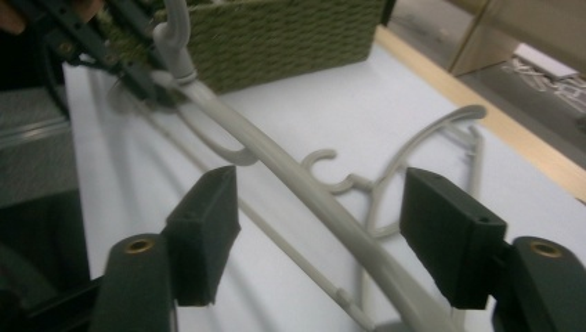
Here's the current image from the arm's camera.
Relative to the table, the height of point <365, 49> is 2.2 centimetres.
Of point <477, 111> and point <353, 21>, point <477, 111> is lower.
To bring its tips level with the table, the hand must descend 17.3 centimetres.
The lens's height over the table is 26.4 centimetres.
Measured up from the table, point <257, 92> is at 0.0 centimetres.
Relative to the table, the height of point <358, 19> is 7.3 centimetres.
